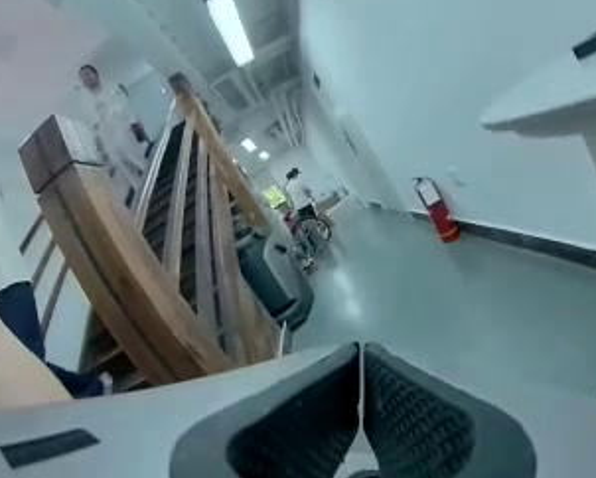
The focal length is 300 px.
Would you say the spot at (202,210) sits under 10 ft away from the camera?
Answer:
Yes
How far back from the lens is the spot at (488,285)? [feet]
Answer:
3.8
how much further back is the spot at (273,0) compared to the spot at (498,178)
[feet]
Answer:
4.4
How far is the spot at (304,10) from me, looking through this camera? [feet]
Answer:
6.7
